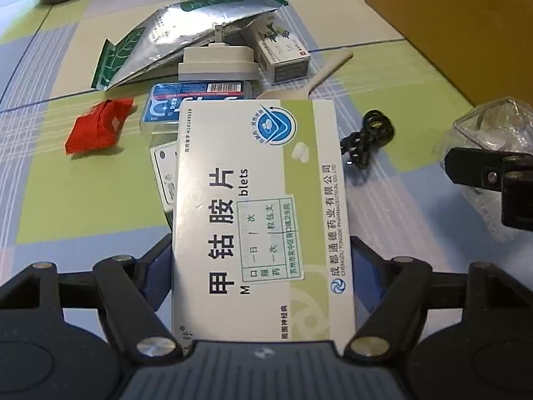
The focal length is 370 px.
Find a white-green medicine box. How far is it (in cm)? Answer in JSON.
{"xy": [261, 212], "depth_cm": 13.9}
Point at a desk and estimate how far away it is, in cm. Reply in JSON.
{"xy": [2, 184], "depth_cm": 26.2}
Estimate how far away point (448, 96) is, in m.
0.33
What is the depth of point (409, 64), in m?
0.36
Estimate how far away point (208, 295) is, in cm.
12.7
